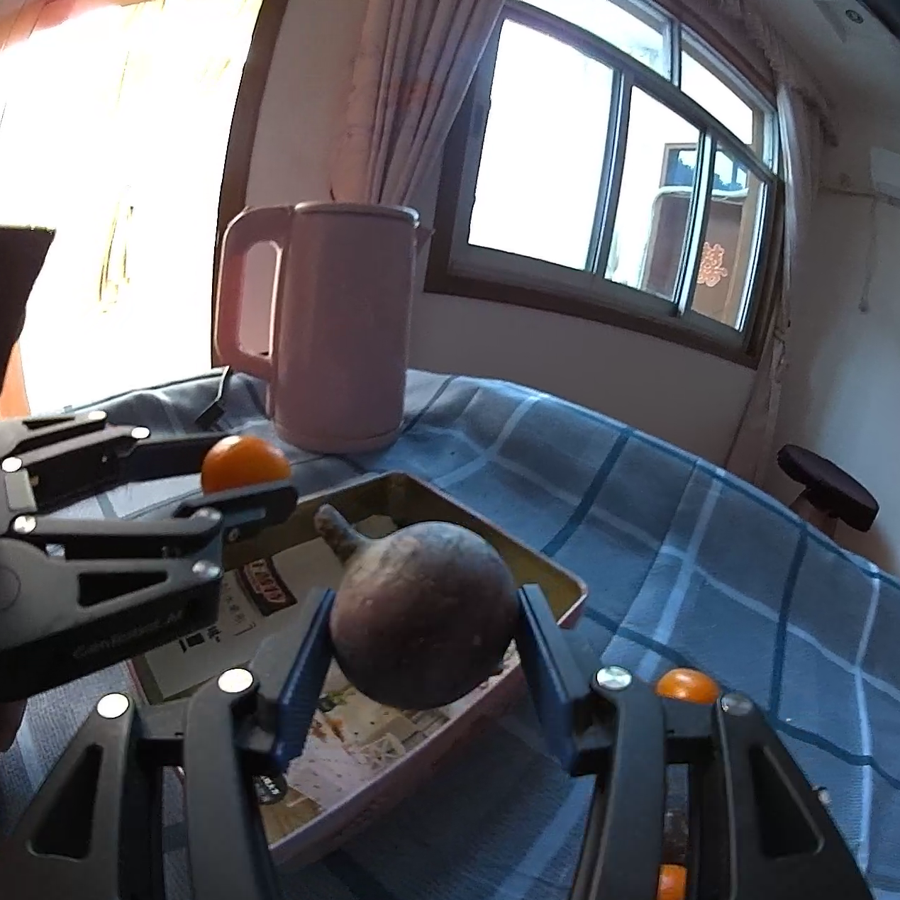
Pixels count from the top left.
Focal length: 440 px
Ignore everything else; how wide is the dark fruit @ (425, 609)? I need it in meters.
0.043
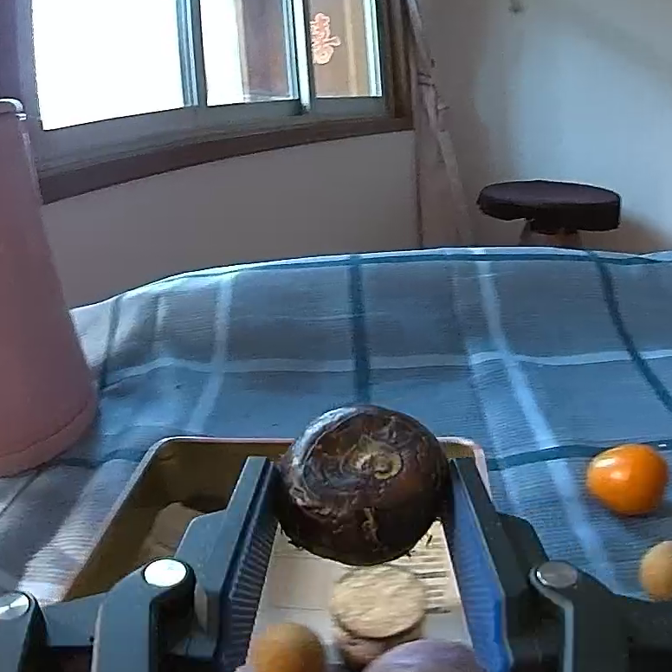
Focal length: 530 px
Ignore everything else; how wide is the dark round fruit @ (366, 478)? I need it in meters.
0.036
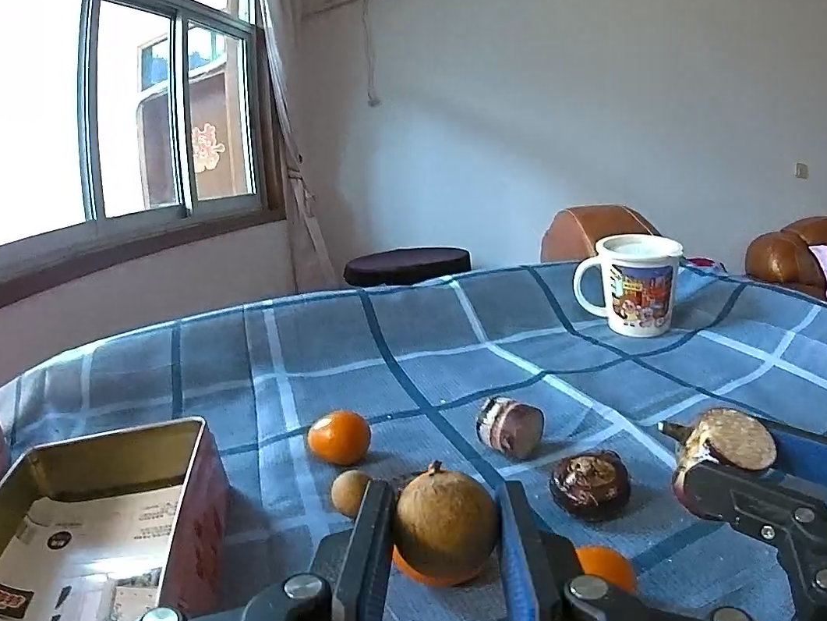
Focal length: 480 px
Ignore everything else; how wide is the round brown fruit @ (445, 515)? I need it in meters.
0.024
